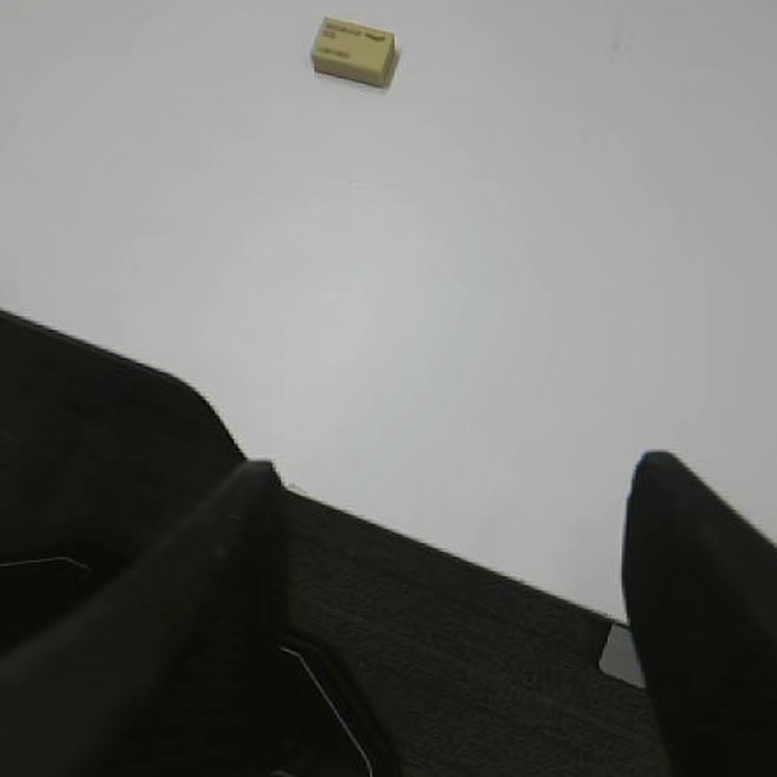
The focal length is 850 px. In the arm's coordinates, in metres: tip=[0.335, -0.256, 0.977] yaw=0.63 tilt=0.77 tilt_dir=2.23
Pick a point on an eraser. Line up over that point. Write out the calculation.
Eraser: at (351, 51)
Spot straight below the gripper: (472, 635)
Offset right in the picture ≈ -0.045 m
Offset up in the picture ≈ 0.221 m
Picture right, in the arm's axes = (cos(yaw), sin(yaw)) = (cos(0.63), sin(0.63)) = (0.808, 0.589)
Picture up, in the arm's axes = (-sin(yaw), cos(yaw)) = (-0.589, 0.808)
Move = offset right × picture right + offset up × picture up = -0.045 × (0.808, 0.589) + 0.221 × (-0.589, 0.808) = (-0.167, 0.152) m
Goal = tip + move = (0.335, -0.256) + (-0.167, 0.152) = (0.168, -0.104) m
Length of the move = √((-0.167)² + 0.152²) = 0.226 m
Lined up already (within 0.02 m)? 0.226 ≥ 0.02, so no
